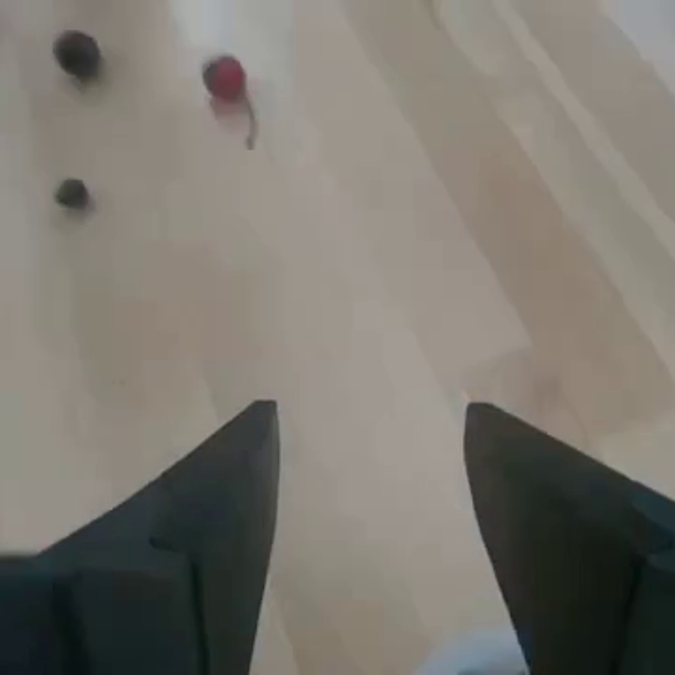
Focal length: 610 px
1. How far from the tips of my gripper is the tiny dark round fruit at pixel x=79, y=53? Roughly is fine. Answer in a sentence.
I estimate 317 millimetres.
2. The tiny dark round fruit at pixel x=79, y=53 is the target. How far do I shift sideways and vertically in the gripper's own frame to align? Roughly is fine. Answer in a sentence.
Shift 144 millimetres left and 84 millimetres up.
